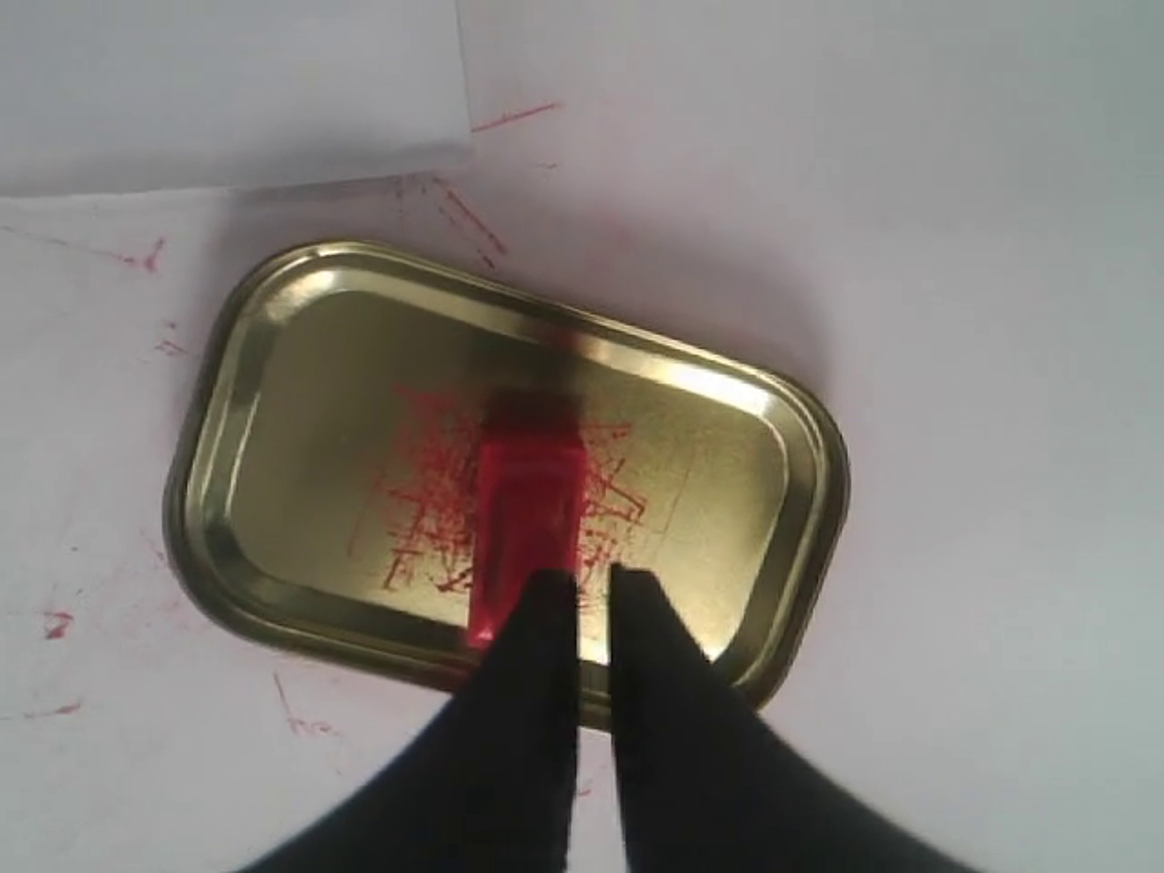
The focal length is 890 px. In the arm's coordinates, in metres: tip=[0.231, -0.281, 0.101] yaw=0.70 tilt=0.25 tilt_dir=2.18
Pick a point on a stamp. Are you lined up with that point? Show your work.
Stamp: at (530, 481)
Where the gripper would land: (581, 532)
Error right in the image ≈ -0.009 m
Error up in the image ≈ 0.009 m
Image right, in the arm's axes = (cos(yaw), sin(yaw)) = (cos(0.70), sin(0.70)) = (0.765, 0.644)
Image up, in the arm's axes = (-sin(yaw), cos(yaw)) = (-0.644, 0.765)
Move = error right × image right + error up × image up = -0.009 × (0.765, 0.644) + 0.009 × (-0.644, 0.765) = (-0.013, 0.001) m
Goal = tip + move = (0.231, -0.281) + (-0.013, 0.001) = (0.218, -0.280) m
Distance to move = √((-0.013)² + 0.001²) = 0.013 m
Lined up (within 0.02 m)? 0.013 < 0.02, so yes
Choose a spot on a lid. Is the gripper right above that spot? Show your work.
Lid: at (206, 457)
Where the gripper would land: (581, 532)
Error right in the image ≈ -0.074 m
Error up in the image ≈ 0.013 m
Image right, in the arm's axes = (cos(yaw), sin(yaw)) = (cos(0.70), sin(0.70)) = (0.765, 0.644)
Image up, in the arm's axes = (-sin(yaw), cos(yaw)) = (-0.644, 0.765)
Move = error right × image right + error up × image up = -0.074 × (0.765, 0.644) + 0.013 × (-0.644, 0.765) = (-0.065, -0.038) m
Goal = tip + move = (0.231, -0.281) + (-0.065, -0.038) = (0.166, -0.319) m
Distance to move = √((-0.065)² + (-0.038)²) = 0.075 m
Lined up (within 0.02 m)? 0.075 ≥ 0.02, so no
